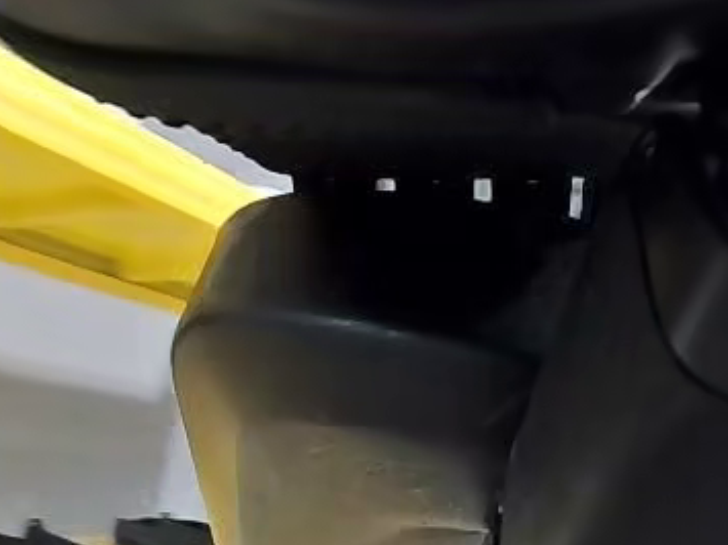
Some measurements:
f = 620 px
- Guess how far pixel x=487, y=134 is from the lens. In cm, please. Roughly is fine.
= 8
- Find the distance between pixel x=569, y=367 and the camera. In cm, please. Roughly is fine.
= 8
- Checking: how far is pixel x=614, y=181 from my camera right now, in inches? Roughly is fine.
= 3
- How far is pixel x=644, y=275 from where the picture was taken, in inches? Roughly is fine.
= 3
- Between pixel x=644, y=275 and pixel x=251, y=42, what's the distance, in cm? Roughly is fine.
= 5
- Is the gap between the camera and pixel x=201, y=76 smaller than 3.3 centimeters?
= no
